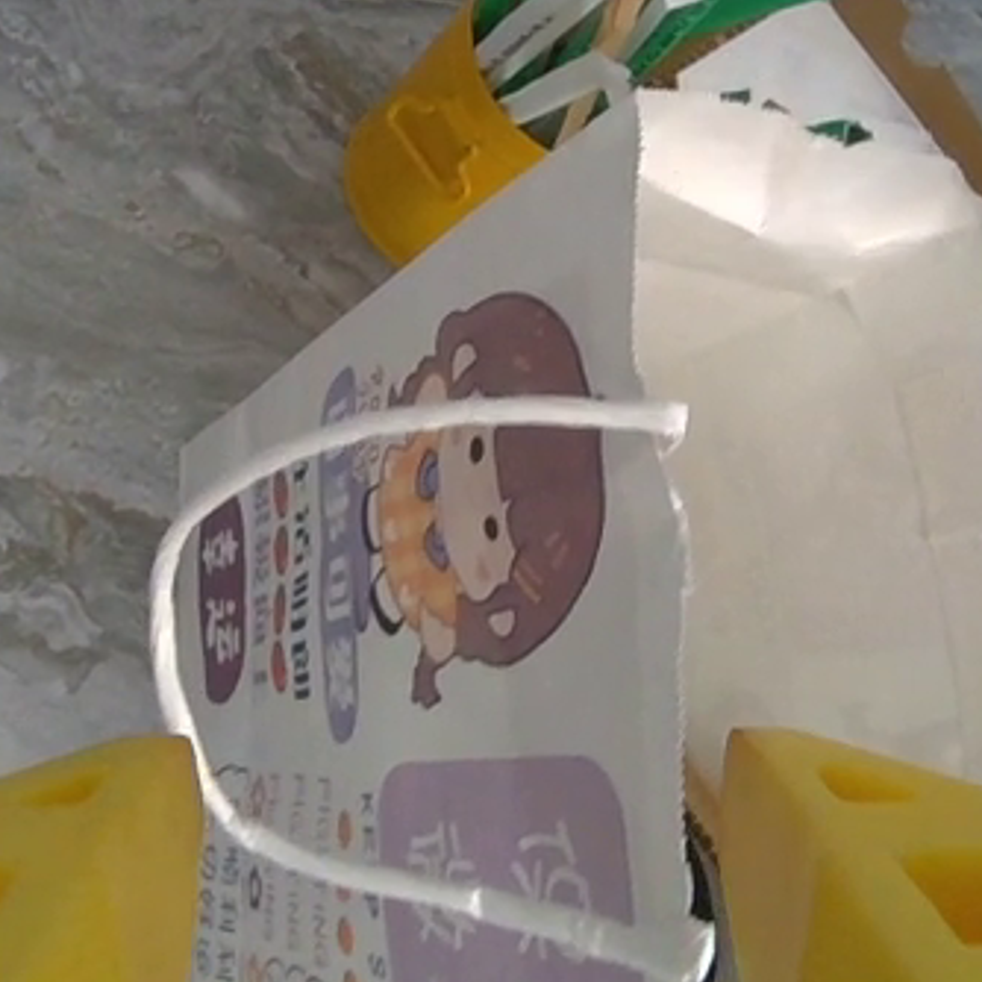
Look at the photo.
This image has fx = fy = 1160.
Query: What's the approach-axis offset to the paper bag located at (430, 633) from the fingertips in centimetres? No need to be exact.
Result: 13 cm
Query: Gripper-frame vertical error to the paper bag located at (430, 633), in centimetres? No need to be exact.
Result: down: 8 cm
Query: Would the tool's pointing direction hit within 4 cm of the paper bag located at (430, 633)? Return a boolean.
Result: false
